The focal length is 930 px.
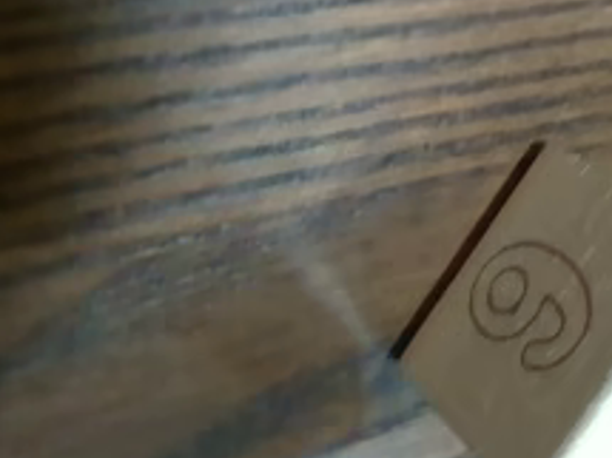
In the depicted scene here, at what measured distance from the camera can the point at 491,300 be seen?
0.314ft

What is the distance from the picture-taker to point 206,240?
0.092 m

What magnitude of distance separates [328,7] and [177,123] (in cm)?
1.8

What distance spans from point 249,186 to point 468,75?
25 millimetres

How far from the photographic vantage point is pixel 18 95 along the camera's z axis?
0.271ft

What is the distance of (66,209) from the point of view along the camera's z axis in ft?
0.286

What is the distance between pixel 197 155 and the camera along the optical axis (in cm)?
8.9

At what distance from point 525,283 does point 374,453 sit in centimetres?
3.1

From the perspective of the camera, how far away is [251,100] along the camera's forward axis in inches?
3.51

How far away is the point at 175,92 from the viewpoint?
0.283ft

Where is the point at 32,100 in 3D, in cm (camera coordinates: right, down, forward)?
(-2.3, -1.1, 8.3)

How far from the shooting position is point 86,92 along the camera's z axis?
84 millimetres

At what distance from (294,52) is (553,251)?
0.032 metres

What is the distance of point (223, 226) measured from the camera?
3.64 inches

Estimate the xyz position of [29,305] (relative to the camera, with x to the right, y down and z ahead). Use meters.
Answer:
(-0.025, 0.007, 0.089)

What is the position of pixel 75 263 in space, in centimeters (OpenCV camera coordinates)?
(-2.1, 0.3, 8.9)
